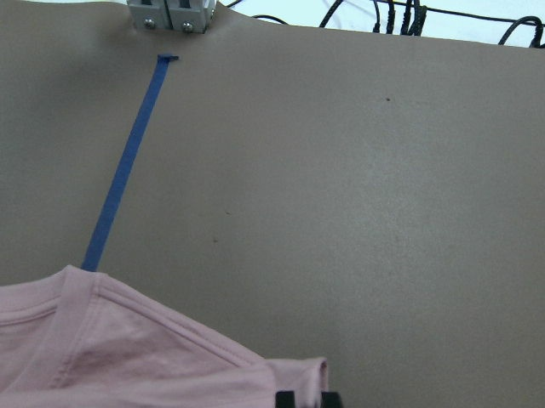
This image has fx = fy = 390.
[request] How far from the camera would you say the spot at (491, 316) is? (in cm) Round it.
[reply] Approx. 23 cm
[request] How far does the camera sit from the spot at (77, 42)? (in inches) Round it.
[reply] Approx. 13 in
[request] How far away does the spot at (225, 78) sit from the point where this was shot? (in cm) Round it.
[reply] Approx. 33 cm
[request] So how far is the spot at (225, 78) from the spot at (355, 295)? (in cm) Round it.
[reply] Approx. 20 cm
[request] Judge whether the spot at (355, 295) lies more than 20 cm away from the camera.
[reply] Yep
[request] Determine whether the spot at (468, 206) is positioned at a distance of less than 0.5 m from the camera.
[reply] Yep
